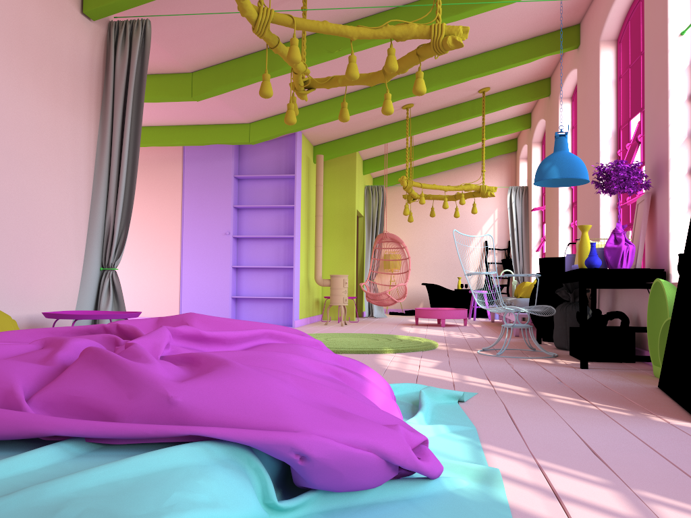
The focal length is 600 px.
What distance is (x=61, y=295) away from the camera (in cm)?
426

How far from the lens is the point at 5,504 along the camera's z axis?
46.1 inches

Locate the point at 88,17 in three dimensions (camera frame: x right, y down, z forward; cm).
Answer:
(-196, -190, 457)

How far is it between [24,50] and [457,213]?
7.43 metres

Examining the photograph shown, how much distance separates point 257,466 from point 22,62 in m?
3.46

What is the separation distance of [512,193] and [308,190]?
4.53 meters

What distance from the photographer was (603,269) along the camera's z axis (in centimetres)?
484

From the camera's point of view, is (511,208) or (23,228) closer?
(23,228)

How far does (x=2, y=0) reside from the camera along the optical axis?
3665 mm

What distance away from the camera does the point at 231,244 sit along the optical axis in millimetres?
9271

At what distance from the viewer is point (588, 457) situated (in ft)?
7.51

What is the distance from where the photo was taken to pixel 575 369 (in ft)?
15.7

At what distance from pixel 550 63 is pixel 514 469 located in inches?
331

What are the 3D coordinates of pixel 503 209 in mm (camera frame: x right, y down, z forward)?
(3689, -1323, 14009)

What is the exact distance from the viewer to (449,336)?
781cm

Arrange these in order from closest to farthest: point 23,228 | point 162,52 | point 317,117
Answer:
point 23,228 < point 162,52 < point 317,117

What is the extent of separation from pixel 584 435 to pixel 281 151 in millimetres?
7569

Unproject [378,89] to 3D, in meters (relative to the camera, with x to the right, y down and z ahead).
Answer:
(0.45, -2.42, 8.21)

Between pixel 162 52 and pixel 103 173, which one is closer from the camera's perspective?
pixel 103 173

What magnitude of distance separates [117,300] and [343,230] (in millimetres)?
6872

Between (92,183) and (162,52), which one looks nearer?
(92,183)

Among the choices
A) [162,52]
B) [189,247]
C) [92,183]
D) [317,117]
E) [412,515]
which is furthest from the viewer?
[189,247]

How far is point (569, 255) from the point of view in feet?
19.8
